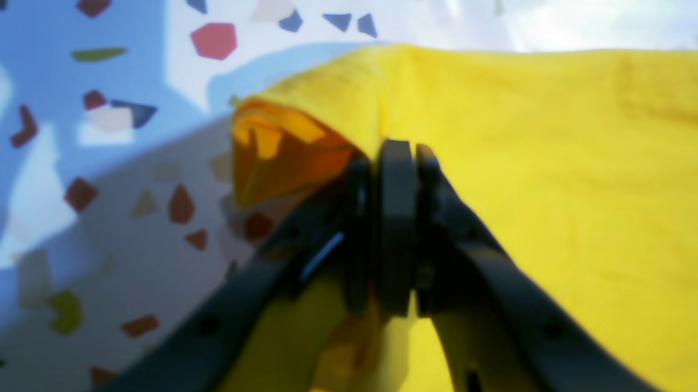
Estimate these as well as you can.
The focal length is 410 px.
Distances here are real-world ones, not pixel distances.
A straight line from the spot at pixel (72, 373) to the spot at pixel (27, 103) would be 81 mm long.
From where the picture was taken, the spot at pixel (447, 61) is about 149 mm away.
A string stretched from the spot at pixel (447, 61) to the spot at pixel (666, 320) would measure 151 mm.
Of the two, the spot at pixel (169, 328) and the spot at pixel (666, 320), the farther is the spot at pixel (666, 320).
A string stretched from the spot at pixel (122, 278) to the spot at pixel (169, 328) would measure 21 mm.
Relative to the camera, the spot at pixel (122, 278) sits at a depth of 132 mm.
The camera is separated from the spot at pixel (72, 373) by 129 mm.
